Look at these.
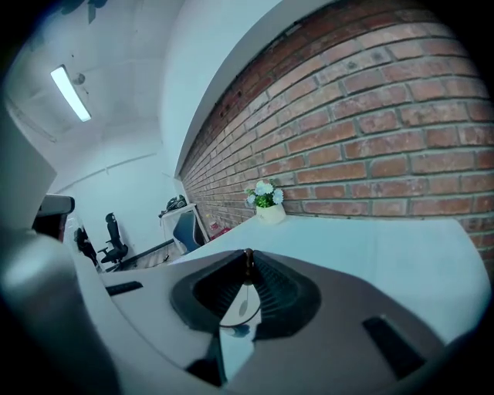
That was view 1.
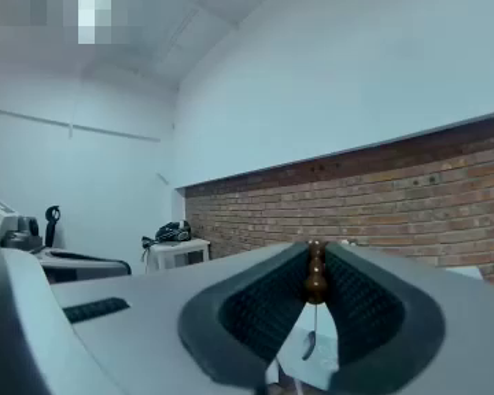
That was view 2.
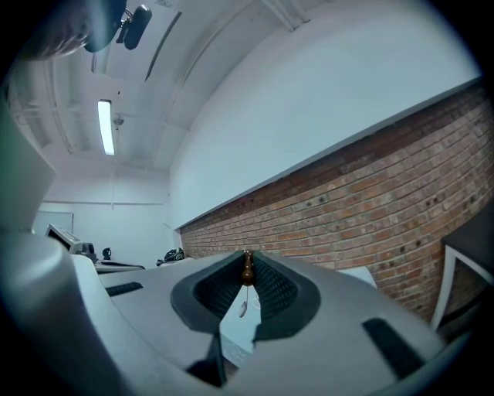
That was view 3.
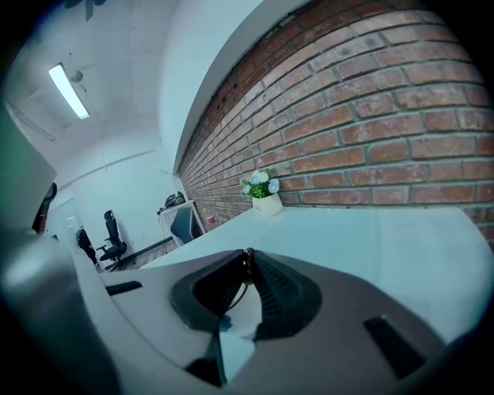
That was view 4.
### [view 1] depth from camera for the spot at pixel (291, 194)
around 45.6 centimetres

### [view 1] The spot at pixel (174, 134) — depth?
around 114.1 centimetres

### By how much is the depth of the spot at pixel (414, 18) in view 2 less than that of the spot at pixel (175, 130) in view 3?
132.1 centimetres

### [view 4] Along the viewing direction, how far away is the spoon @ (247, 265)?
around 10.1 centimetres

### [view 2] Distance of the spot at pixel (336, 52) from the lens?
around 91.7 centimetres

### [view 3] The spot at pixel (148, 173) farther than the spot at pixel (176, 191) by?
around 36.3 centimetres

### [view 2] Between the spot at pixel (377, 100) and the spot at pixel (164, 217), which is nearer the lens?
the spot at pixel (377, 100)

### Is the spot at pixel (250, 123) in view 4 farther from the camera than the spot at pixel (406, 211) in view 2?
nope

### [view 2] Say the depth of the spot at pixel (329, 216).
around 121.8 centimetres

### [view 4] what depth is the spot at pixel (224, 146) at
around 68.6 centimetres

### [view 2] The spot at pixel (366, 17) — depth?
around 72.3 centimetres

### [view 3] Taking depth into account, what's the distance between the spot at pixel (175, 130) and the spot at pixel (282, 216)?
around 238.9 centimetres

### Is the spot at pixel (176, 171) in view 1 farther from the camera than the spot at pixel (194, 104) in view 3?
yep

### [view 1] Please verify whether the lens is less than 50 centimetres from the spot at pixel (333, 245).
yep

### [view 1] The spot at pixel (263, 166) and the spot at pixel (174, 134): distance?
around 125.8 centimetres

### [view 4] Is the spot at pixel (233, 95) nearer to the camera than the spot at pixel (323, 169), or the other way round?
the spot at pixel (323, 169)

